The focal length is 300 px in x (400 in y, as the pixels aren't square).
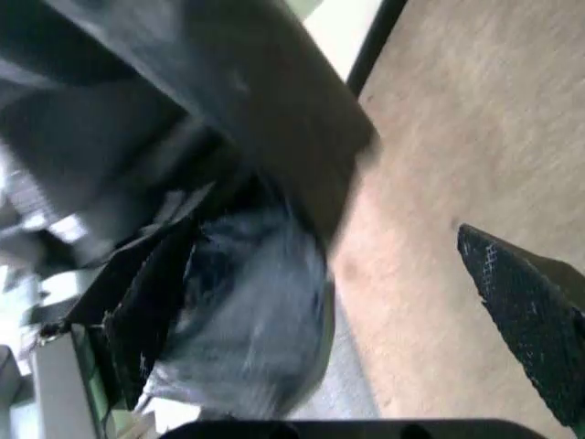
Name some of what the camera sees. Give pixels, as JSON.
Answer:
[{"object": "blurred garbage bag", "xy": [183, 137]}]

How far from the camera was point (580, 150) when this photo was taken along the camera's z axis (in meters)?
0.35

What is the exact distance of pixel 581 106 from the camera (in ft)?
1.16
